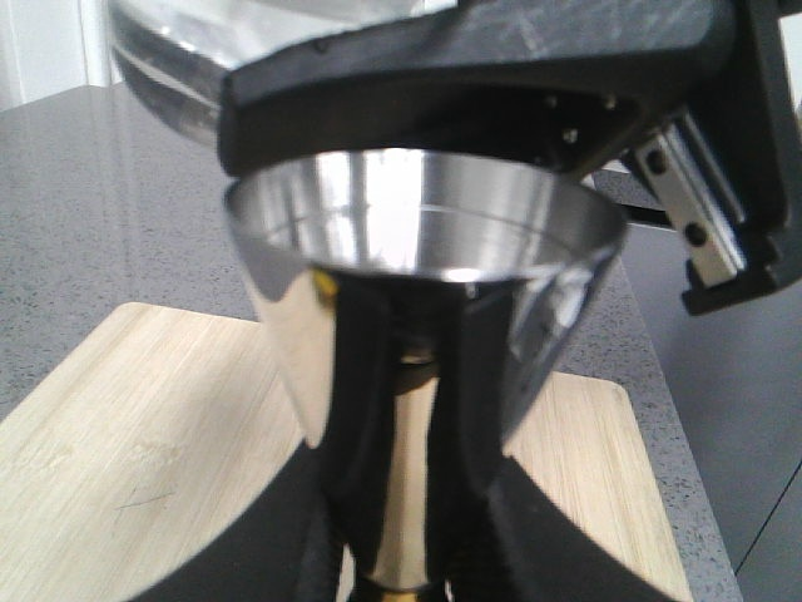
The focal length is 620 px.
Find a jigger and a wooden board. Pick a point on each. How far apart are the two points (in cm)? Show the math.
Jigger: at (421, 281), depth ≈ 5.5 cm
Wooden board: at (148, 439), depth ≈ 26.2 cm
Offset in the image plane ≈ 12.8 cm
Depth offset = 26.2 − 5.5 = 20.7 cm
Straight-line distance = √(offset in the image plane² + depth offset²) = √(12.8² + 20.7²) = 24.3 cm
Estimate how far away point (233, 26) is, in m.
0.103
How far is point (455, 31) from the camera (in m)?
0.088
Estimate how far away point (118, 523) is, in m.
0.226
